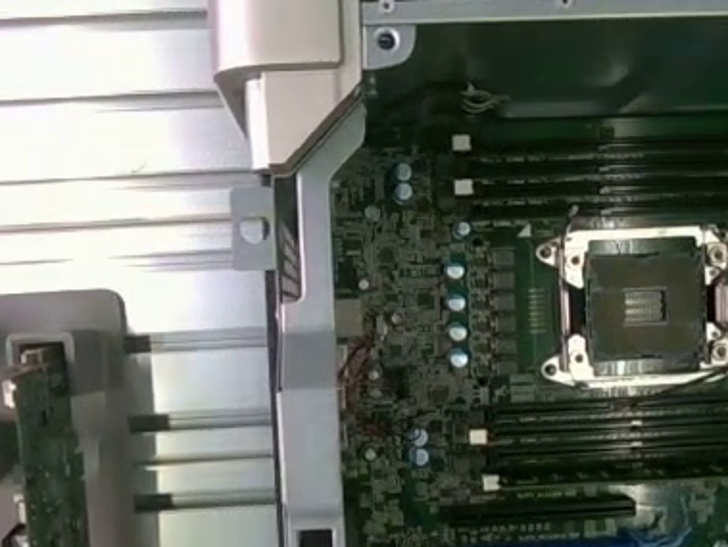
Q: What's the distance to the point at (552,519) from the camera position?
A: Approximately 35.0 cm.
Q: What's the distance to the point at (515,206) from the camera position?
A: Approximately 36.1 cm.
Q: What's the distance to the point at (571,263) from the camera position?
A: Approximately 35.7 cm.
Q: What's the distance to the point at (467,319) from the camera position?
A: Approximately 35.8 cm.
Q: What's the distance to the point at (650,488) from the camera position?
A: Approximately 35.6 cm.
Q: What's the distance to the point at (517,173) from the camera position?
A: Approximately 36.0 cm.
